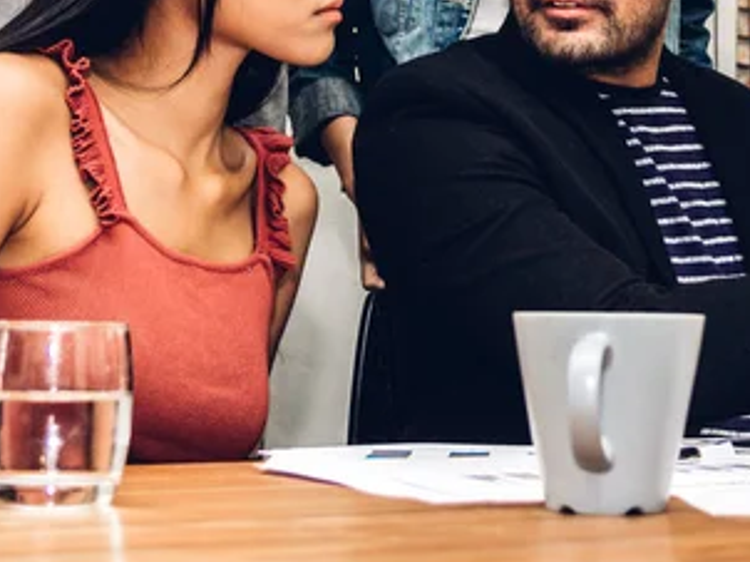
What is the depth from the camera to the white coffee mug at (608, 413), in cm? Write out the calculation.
Opposite edges: (608, 313), (608, 515)
Real size across the line of sight ≈ 9.6 cm
Apparent size = 515 - 313 = 202 px
Focal length ≈ 1880 px
Depth = focal length · real size / apparent size = 1880 · 9.6 / 202 = 89.3 cm
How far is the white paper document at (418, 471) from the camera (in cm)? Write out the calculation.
Opposite edges: (261, 469), (539, 469)
Real size across the line of sight ≈ 16.1 cm
Apparent size = 539 - 261 = 278 px
Depth = focal length · real size / apparent size = 1880 · 16.1 / 278 = 108.9 cm
